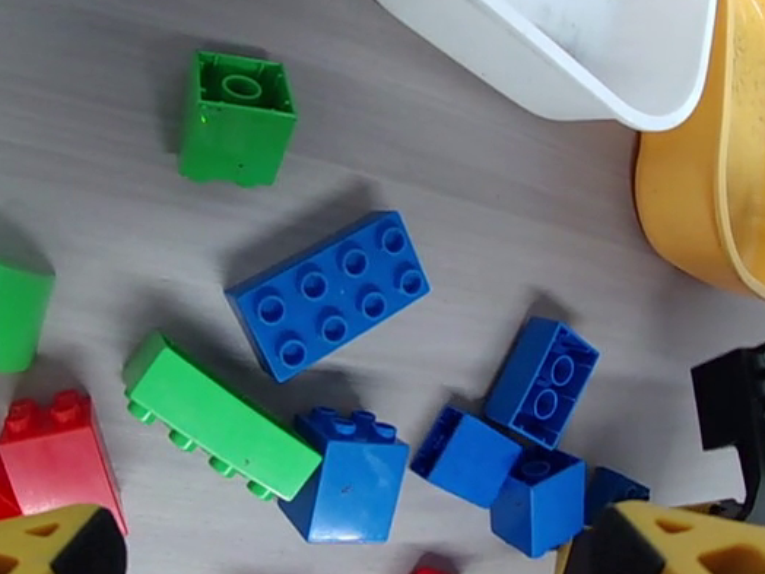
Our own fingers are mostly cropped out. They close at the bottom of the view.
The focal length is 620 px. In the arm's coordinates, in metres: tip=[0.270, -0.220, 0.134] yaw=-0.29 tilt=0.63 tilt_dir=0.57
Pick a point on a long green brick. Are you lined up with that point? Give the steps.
Long green brick: pixel (219, 412)
Spot straight below the gripper: (203, 418)
Gap right in the image ≈ 0.006 m
Gap up in the image ≈ 0.002 m
Image right, in the arm's axes = (cos(yaw), sin(yaw)) = (cos(-0.29), sin(-0.29)) = (0.958, -0.286)
Image up, in the arm's axes = (-sin(yaw), cos(yaw)) = (0.286, 0.958)
Move = gap right × image right + gap up × image up = 0.006 × (0.958, -0.286) + 0.002 × (0.286, 0.958) = (0.006, 0.000) m
Target = tip + move = (0.270, -0.220) + (0.006, 0.000) = (0.276, -0.220) m
Distance to move = √(0.006² + 0.000²) = 0.006 m
Lined up (within 0.02 m)? 0.006 < 0.02, so yes
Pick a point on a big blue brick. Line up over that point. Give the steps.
Big blue brick: pixel (327, 294)
Spot straight below the gripper: (203, 418)
Gap right in the image ≈ 0.046 m
Gap up in the image ≈ 0.036 m
Image right, in the arm's axes = (cos(yaw), sin(yaw)) = (cos(-0.29), sin(-0.29)) = (0.958, -0.286)
Image up, in the arm's axes = (-sin(yaw), cos(yaw)) = (0.286, 0.958)
Move = gap right × image right + gap up × image up = 0.046 × (0.958, -0.286) + 0.036 × (0.286, 0.958) = (0.054, 0.021) m
Target = tip + move = (0.270, -0.220) + (0.054, 0.021) = (0.324, -0.199) m
Distance to move = √(0.054² + 0.021²) = 0.058 m
Lined up to begin with (within 0.02 m)? 0.058 ≥ 0.02, so no
